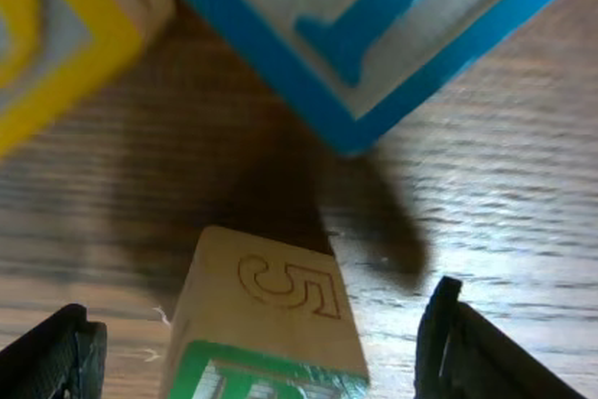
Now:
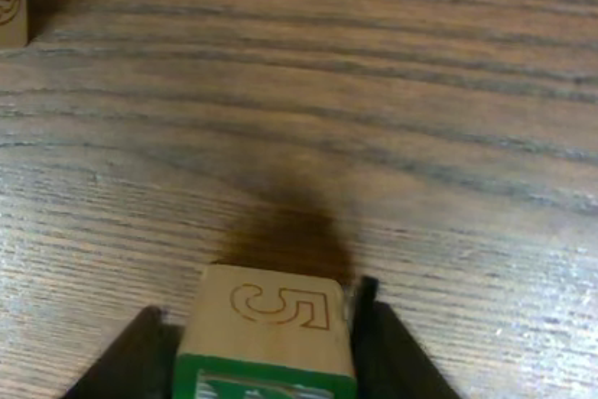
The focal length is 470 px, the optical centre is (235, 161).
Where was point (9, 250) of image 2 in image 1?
out of view
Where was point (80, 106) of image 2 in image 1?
out of view
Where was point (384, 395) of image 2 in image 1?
on the gripper
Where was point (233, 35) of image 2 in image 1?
out of view
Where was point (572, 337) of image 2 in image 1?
out of view
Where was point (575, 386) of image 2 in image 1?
out of view
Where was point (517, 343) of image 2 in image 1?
out of view
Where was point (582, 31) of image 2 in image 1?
out of view
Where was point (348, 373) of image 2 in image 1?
on the gripper
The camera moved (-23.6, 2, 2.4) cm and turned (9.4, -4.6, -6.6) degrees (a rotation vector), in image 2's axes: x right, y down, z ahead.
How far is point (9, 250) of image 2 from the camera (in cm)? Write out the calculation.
In image 1: out of view, so can't triangulate
Depth: about 11.4 cm
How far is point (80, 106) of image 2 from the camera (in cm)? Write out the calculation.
In image 1: out of view, so can't triangulate
Depth: about 10.2 cm
